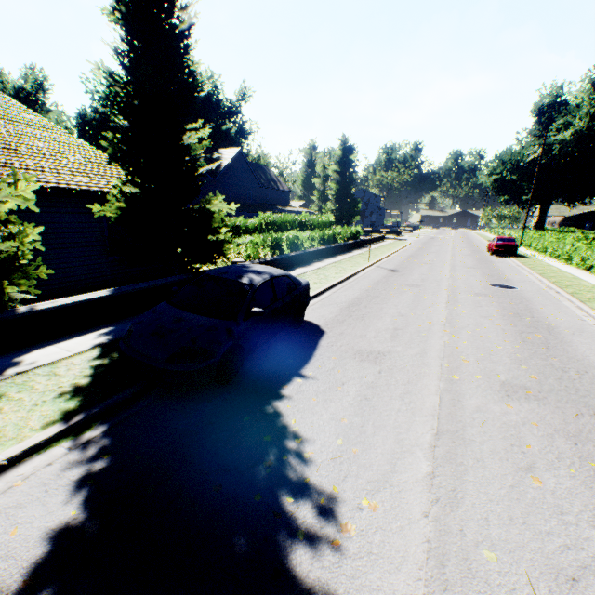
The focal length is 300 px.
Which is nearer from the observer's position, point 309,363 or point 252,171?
point 309,363

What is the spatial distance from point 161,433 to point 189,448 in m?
0.53

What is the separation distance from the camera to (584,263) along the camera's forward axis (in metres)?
18.7

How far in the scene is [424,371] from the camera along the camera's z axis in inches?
233

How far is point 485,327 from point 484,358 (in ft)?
7.50

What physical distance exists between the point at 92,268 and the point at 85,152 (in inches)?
182

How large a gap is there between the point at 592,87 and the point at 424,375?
54.9m

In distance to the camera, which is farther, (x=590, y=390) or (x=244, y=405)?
(x=590, y=390)

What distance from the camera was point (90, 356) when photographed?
5812 mm

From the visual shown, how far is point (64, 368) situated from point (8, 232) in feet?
12.1

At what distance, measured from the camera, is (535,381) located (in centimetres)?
571

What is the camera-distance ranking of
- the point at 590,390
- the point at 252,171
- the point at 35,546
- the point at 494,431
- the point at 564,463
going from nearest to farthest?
1. the point at 35,546
2. the point at 564,463
3. the point at 494,431
4. the point at 590,390
5. the point at 252,171

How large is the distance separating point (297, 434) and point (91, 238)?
35.7 ft

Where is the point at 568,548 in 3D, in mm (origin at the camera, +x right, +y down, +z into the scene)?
(2534, 2351, 2781)

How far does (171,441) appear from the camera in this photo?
391 centimetres

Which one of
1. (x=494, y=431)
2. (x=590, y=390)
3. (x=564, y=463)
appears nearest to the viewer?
(x=564, y=463)

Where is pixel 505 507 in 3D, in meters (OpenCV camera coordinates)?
(2.21, 2.23, 3.17)

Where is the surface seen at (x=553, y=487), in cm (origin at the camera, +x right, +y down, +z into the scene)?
(295, 219, 342)

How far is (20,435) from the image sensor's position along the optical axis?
3.76 metres

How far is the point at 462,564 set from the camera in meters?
2.62

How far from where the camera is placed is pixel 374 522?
2.95 m

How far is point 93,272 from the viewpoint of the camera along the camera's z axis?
437 inches

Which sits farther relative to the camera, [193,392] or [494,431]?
[193,392]
